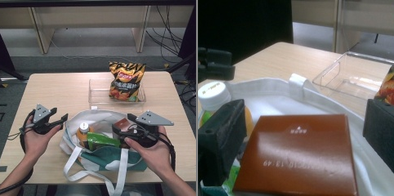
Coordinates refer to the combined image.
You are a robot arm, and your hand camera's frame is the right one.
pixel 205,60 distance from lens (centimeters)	29.4
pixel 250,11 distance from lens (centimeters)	138.5
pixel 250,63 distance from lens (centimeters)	57.7
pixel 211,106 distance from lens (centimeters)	16.9
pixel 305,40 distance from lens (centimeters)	230.3
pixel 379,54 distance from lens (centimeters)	193.6
